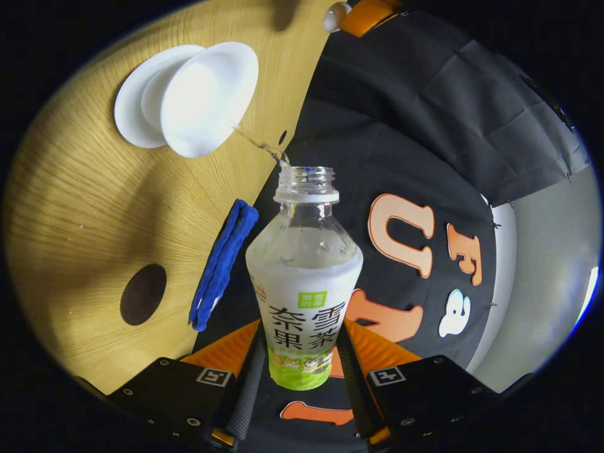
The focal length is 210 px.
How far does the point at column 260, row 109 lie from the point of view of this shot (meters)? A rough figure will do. The depth is 0.30m.
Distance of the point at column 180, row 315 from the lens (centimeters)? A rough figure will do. It's roughly 32cm from the lens.
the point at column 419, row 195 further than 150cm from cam nope
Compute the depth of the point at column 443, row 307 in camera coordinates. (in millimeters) 595mm or so.
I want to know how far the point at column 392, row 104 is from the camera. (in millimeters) 645mm, roughly.
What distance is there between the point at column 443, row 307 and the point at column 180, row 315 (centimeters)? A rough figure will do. I'd say 87cm.
